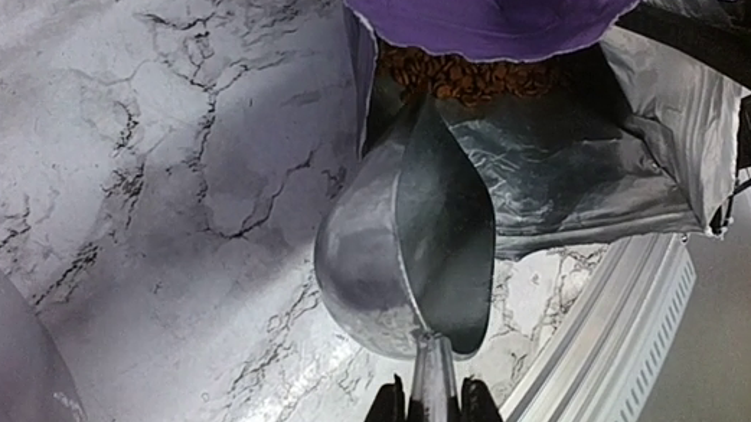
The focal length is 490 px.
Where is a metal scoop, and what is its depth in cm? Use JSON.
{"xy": [405, 248], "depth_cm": 10.7}
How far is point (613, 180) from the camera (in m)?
0.209
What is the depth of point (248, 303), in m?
0.173
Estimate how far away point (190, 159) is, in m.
0.175
